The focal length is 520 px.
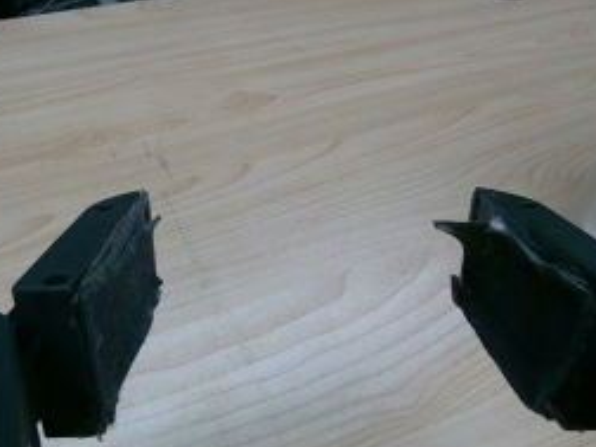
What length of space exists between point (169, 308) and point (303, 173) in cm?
12.2

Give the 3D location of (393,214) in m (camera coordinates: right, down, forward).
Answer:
(0.055, -0.005, 0.300)

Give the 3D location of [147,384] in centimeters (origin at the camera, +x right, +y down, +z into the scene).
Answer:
(-6.5, 7.0, 21.7)

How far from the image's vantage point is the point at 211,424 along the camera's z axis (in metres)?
0.208

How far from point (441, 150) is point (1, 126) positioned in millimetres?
288

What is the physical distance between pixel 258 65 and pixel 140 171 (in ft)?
0.476

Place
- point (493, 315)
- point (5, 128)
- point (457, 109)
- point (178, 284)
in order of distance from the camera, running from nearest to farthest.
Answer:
point (493, 315)
point (178, 284)
point (5, 128)
point (457, 109)

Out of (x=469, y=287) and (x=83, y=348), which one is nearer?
(x=83, y=348)

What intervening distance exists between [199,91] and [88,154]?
9.6cm

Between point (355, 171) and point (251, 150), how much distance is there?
0.067 m

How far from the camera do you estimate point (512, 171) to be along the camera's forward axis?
0.334m

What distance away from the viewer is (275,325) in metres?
0.243

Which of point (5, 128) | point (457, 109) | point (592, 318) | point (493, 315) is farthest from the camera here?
point (457, 109)

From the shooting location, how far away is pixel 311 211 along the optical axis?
0.296m

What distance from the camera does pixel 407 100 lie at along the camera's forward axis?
0.381 m

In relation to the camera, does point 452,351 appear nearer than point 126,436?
No

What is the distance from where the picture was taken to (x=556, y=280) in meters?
0.079

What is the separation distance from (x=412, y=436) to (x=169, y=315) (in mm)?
121

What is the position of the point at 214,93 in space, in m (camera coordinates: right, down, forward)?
(-0.061, -0.093, 0.369)

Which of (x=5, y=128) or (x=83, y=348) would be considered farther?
(x=5, y=128)

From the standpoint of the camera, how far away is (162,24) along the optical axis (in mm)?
431

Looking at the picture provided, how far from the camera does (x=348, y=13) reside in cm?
47.1

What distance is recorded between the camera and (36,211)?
0.914 ft
